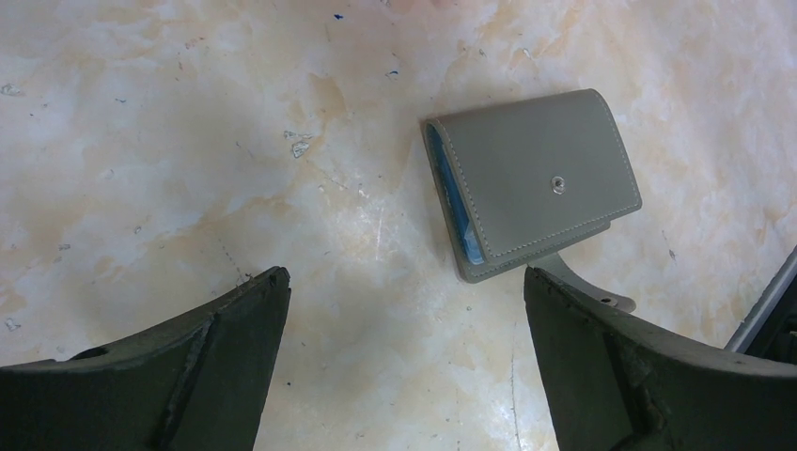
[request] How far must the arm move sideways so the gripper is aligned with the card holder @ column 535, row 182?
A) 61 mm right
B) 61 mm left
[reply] A) 61 mm right
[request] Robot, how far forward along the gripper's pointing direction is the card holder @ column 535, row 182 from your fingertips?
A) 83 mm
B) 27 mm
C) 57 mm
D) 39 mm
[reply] C) 57 mm
